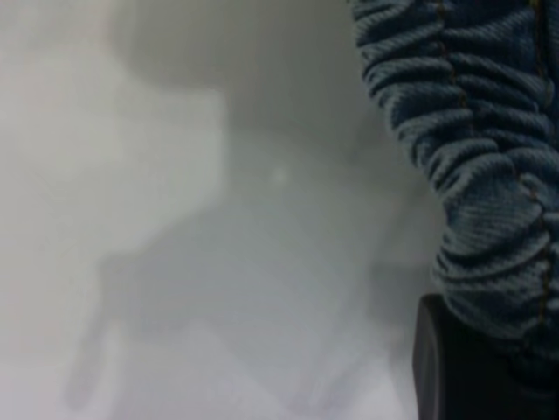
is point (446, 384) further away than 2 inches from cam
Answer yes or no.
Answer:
Yes
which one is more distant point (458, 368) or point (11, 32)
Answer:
Point (11, 32)
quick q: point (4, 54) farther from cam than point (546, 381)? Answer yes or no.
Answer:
Yes
